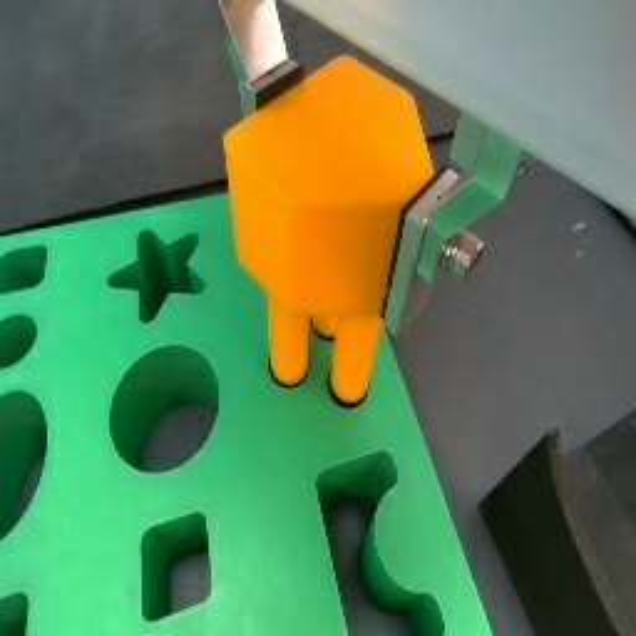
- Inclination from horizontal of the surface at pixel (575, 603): 88°
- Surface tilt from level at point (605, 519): 2°
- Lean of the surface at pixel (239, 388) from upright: 89°
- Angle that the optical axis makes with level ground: 53°
